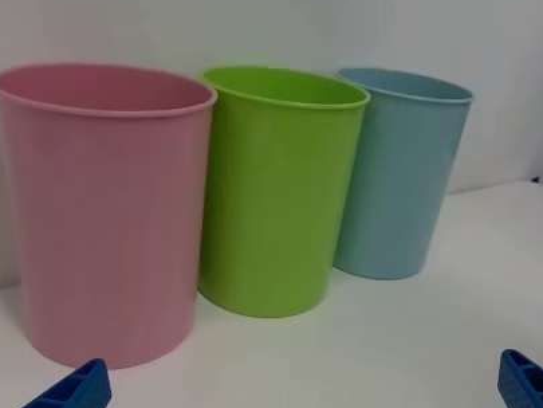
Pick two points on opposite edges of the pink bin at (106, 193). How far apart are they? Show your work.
Physical size ≈ 14.3 cm
Edges: (12, 212), (201, 218)
Size in the image = √((201 - 12)² + (218 - 212)²) = 189 px
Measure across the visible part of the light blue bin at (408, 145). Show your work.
Physical size ≈ 25.8 cm
Edges: (400, 277), (406, 72)
Size in the image = √((406 - 400)² + (277 - 72)²) = 205 px
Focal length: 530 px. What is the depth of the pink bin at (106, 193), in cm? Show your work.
Depth = focal length × physical size / size in the image = 530 × 14.3 / 189 = 40.1 cm
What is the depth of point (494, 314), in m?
0.59
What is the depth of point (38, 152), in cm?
36.1
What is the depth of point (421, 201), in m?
0.60
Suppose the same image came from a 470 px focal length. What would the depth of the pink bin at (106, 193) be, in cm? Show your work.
Depth = focal length × physical size / size in the image = 470 × 14.3 / 189 = 35.6 cm
